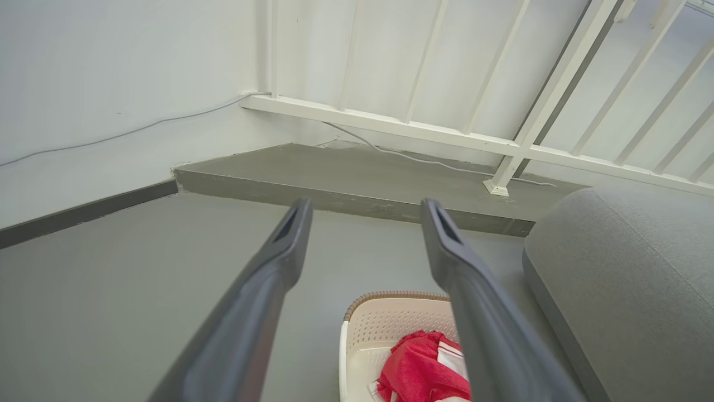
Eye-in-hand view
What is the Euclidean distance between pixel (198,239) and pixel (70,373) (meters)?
around 0.318 meters
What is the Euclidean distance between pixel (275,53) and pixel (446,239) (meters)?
around 0.742 meters
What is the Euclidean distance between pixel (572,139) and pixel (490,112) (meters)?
around 0.338 meters
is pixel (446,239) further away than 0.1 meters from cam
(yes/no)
no
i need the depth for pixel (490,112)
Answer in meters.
around 1.039 meters
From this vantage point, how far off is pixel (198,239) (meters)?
around 0.647 meters
